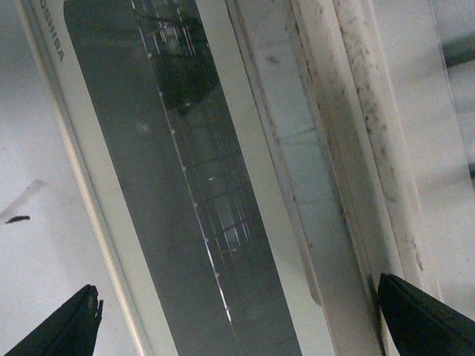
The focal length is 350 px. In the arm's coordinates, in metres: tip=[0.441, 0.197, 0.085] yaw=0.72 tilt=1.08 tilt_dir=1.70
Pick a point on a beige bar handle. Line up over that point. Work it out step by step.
Beige bar handle: pixel (326, 233)
Going straight down, the gripper lands at: (9, 298)
Gap right in the picture ≈ 0.008 m
Gap up in the picture ≈ 0.013 m
Picture right, in the arm's axes = (cos(yaw), sin(yaw)) = (cos(0.72), sin(0.72)) = (0.752, 0.659)
Picture up, in the arm's axes = (-sin(yaw), cos(yaw)) = (-0.659, 0.752)
Move = gap right × picture right + gap up × picture up = 0.008 × (0.752, 0.659) + 0.013 × (-0.659, 0.752) = (-0.003, 0.015) m
New position = tip + move = (0.441, 0.197) + (-0.003, 0.015) = (0.438, 0.212) m
Length of the move = √((-0.003)² + 0.015²) = 0.015 m
Lined up before the move (within 0.02 m)? 0.015 < 0.02, so yes
